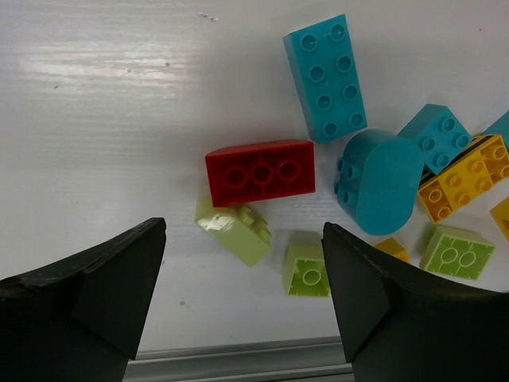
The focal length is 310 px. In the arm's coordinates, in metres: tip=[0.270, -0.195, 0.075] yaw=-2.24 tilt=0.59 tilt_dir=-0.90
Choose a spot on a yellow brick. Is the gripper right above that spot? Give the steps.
Yellow brick: at (390, 246)
Where the gripper would land: (234, 201)
Offset right in the picture: about 0.116 m
Offset up in the picture: about -0.046 m
Picture right, in the arm's axes = (cos(yaw), sin(yaw)) = (cos(-2.24), sin(-2.24)) = (-0.620, -0.784)
Picture up, in the arm's axes = (-sin(yaw), cos(yaw)) = (0.784, -0.620)
Move = offset right * picture right + offset up * picture up = 0.116 * (-0.620, -0.784) + (-0.046) * (0.784, -0.620) = (-0.108, -0.062) m
New position = tip + move = (0.270, -0.195) + (-0.108, -0.062) = (0.162, -0.257) m
Length of the move = sqrt((-0.108)^2 + (-0.062)^2) = 0.125 m
Lined up (within 0.02 m)? 0.125 >= 0.02, so no
